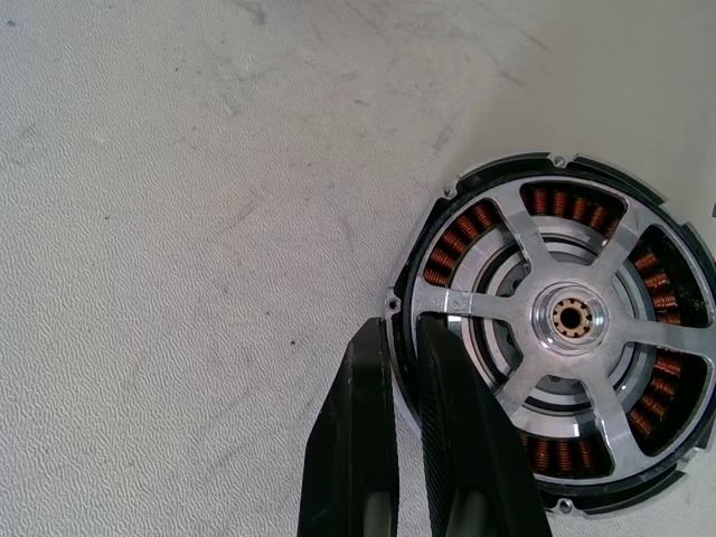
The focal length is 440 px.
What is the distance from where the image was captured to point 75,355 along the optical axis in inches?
4.46

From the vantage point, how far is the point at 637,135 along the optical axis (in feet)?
0.550

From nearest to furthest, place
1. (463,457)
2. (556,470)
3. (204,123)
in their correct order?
1. (463,457)
2. (556,470)
3. (204,123)

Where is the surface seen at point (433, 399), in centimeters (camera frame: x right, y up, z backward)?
(1.3, -2.2, -7.5)

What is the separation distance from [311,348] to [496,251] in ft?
0.186

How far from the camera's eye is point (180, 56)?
0.454 feet

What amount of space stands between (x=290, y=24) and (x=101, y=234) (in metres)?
0.092

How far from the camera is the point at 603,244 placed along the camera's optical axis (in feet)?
0.346

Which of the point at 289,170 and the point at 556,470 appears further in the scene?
the point at 289,170

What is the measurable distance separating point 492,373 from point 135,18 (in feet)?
0.488

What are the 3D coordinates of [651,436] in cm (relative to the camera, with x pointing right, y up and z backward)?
(6.5, -3.7, -9.6)

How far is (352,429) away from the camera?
65 mm

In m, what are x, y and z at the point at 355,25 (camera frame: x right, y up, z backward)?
(0.000, 0.085, -0.155)

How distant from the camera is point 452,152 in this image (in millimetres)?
149

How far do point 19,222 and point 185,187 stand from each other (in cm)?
4.4

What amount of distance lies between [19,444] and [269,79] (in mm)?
122

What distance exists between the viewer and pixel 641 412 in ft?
0.325

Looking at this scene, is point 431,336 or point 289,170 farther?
point 289,170

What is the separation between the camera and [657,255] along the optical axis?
106mm

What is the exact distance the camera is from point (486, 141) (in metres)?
0.154

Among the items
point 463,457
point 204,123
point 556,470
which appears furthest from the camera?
point 204,123

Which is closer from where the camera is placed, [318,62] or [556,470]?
[556,470]

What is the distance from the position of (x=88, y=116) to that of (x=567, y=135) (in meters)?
0.159
